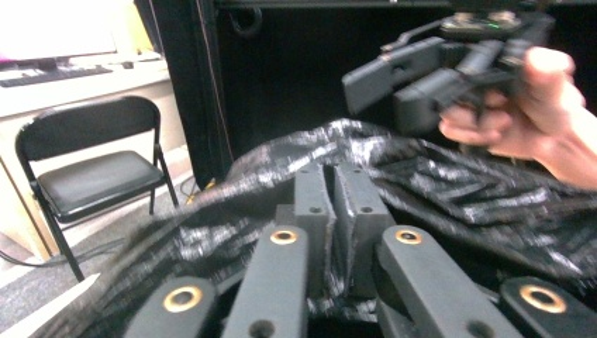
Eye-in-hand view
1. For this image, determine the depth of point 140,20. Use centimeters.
208 centimeters
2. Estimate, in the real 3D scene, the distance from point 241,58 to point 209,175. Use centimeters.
68 centimeters
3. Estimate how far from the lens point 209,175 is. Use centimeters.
177 centimeters
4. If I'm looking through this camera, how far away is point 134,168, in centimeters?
132 centimeters
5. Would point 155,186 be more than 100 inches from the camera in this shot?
no
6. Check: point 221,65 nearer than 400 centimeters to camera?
yes
